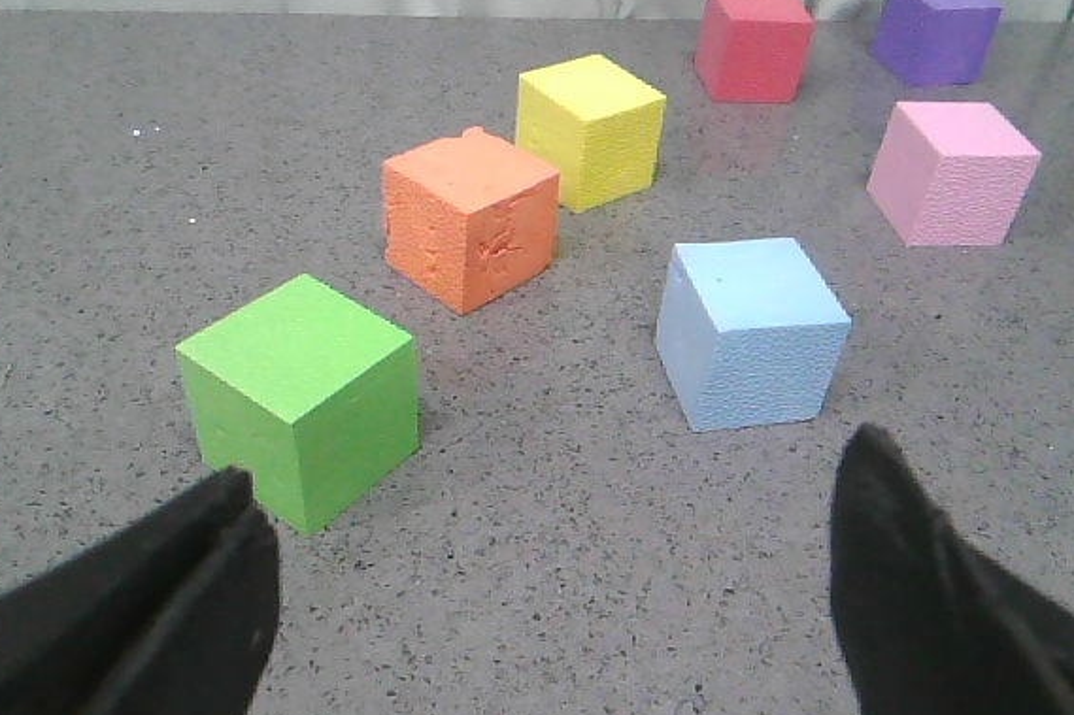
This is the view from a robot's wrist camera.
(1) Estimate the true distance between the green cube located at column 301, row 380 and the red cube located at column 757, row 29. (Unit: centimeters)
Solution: My estimate is 43 centimeters.
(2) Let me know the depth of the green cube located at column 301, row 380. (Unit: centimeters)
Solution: Maybe 32 centimeters.
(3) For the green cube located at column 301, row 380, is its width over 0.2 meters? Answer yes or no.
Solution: No.
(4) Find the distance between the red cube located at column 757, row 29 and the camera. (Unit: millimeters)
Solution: About 623 millimeters.
